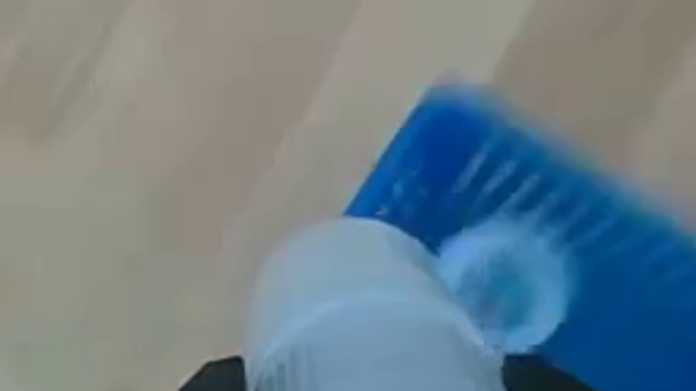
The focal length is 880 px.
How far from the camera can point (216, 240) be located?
0.271 meters

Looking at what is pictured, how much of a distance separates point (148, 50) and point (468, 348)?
0.681ft

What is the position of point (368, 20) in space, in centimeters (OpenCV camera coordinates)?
(0.6, -5.5, 28.1)

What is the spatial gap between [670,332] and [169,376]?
14.3 centimetres

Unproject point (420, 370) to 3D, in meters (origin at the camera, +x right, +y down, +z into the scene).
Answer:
(0.007, 0.018, 0.093)

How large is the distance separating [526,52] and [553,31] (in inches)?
0.43

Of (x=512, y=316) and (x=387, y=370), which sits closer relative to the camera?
(x=387, y=370)

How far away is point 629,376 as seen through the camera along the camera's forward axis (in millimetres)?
219

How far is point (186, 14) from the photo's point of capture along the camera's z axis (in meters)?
0.282

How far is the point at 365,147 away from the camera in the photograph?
27.5cm

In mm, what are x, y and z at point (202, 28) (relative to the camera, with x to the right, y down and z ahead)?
(-47, -53, 281)

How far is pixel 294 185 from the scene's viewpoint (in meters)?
0.273

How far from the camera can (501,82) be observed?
27.8 centimetres

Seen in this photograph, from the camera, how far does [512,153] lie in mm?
218

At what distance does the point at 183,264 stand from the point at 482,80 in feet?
0.357

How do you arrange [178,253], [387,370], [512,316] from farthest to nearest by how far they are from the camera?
[178,253] → [512,316] → [387,370]

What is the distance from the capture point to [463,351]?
0.321 ft

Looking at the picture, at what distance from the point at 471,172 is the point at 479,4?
0.084m

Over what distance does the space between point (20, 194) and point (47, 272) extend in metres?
0.027

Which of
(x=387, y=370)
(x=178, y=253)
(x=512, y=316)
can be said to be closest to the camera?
(x=387, y=370)

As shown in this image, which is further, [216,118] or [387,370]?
[216,118]

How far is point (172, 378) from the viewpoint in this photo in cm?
26.5
